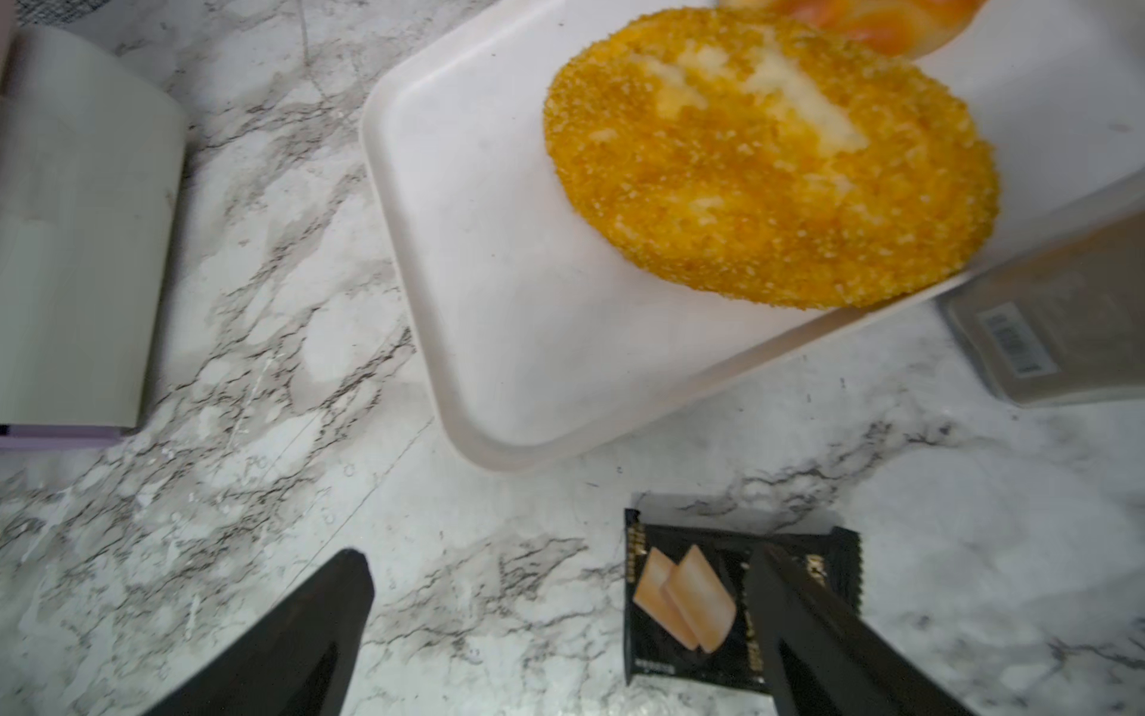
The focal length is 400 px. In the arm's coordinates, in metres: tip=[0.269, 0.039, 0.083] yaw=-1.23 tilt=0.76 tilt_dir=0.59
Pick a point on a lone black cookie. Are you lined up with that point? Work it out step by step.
Lone black cookie: at (693, 595)
Spot straight below the gripper: (601, 528)
Gap right in the picture ≈ 0.034 m
Gap up in the picture ≈ -0.016 m
Picture right, in the arm's axes = (cos(yaw), sin(yaw)) = (cos(-1.23), sin(-1.23)) = (0.334, -0.942)
Picture up, in the arm's axes = (-sin(yaw), cos(yaw)) = (0.942, 0.334)
Move = gap right × picture right + gap up × picture up = 0.034 × (0.334, -0.942) + (-0.016) × (0.942, 0.334) = (-0.004, -0.037) m
Target = tip + move = (0.269, 0.039) + (-0.004, -0.037) = (0.265, 0.002) m
Length of the move = √((-0.004)² + (-0.037)²) = 0.037 m
Lined up (within 0.02 m)? 0.037 ≥ 0.02, so no
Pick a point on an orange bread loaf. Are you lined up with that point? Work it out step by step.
Orange bread loaf: at (768, 161)
Spot straight below the gripper: (601, 528)
Gap right in the picture ≈ 0.061 m
Gap up in the picture ≈ 0.105 m
Picture right, in the arm's axes = (cos(yaw), sin(yaw)) = (cos(-1.23), sin(-1.23)) = (0.334, -0.942)
Picture up, in the arm's axes = (-sin(yaw), cos(yaw)) = (0.942, 0.334)
Move = gap right × picture right + gap up × picture up = 0.061 × (0.334, -0.942) + 0.105 × (0.942, 0.334) = (0.119, -0.022) m
Target = tip + move = (0.269, 0.039) + (0.119, -0.022) = (0.388, 0.017) m
Length of the move = √(0.119² + (-0.022)²) = 0.121 m
Lined up (within 0.02 m)? 0.121 ≥ 0.02, so no
